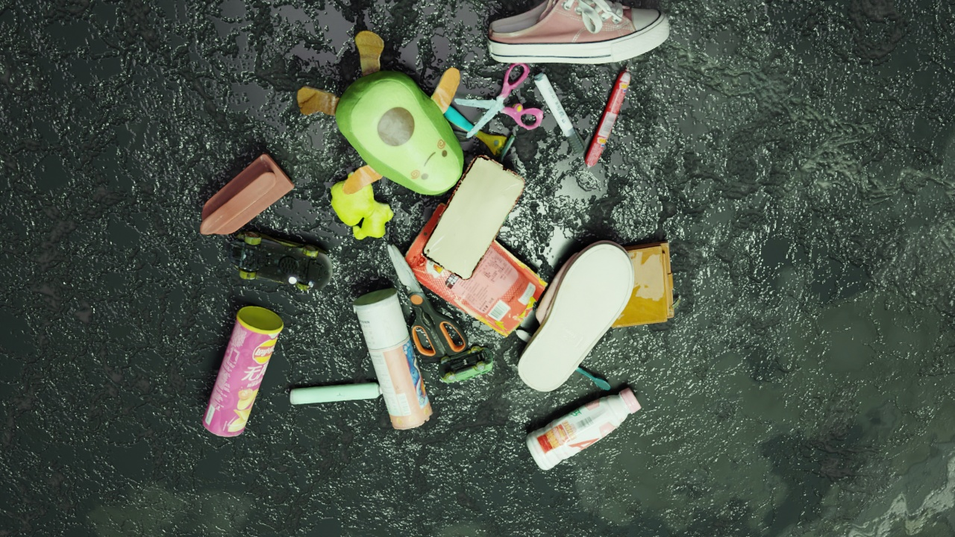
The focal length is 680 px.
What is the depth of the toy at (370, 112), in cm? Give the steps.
Edge pixels: (297, 93), (455, 92)
Actual span across the view: about 21.5 cm
Apparent span = sqrt((455 - 297)^2 + (93 - 92)^2) = 158 px
Depth = focal length * actual span / apparent span = 680 * 21.5 / 158 = 92.5 cm
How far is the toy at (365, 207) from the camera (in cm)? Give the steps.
Edge pixels: (347, 177), (382, 237)
Actual span across the view: about 10.3 cm
Apparent span = sqrt((382 - 347)^2 + (237 - 177)^2) = 69 px
Depth = focal length * actual span / apparent span = 680 * 10.3 / 69 = 101.5 cm
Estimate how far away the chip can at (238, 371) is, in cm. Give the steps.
Edge pixels: (264, 308), (216, 435)
Actual span across the view: about 21.7 cm
Apparent span = sqrt((264 - 216)^2 + (435 - 308)^2) = 136 px
Depth = focal length * actual span / apparent span = 680 * 21.7 / 136 = 108.5 cm
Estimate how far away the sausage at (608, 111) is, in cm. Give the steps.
Edge pixels: (629, 69), (588, 166)
Actual span across the view: about 15.2 cm
Apparent span = sqrt((629 - 588)^2 + (166 - 69)^2) = 105 px
Depth = focal length * actual span / apparent span = 680 * 15.2 / 105 = 98.4 cm
